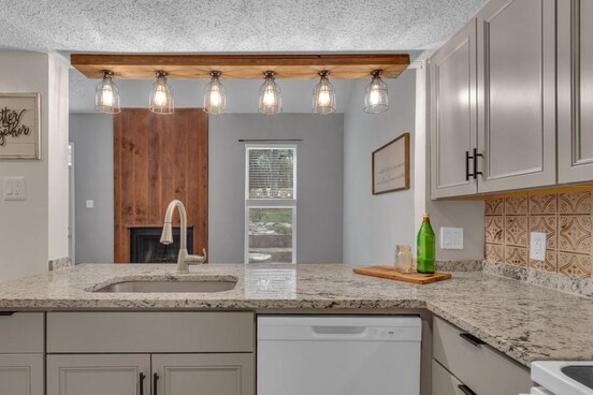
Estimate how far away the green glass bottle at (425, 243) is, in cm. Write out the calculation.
Opposite edges: (426, 214), (425, 274)
Physical span ≈ 28.4 cm
Apparent span = √((426 - 425)² + (274 - 214)²) = 60 px
Focal length ≈ 390 px
Distance = focal length × physical span / apparent span = 390 × 28.4 / 60 = 184.6 cm
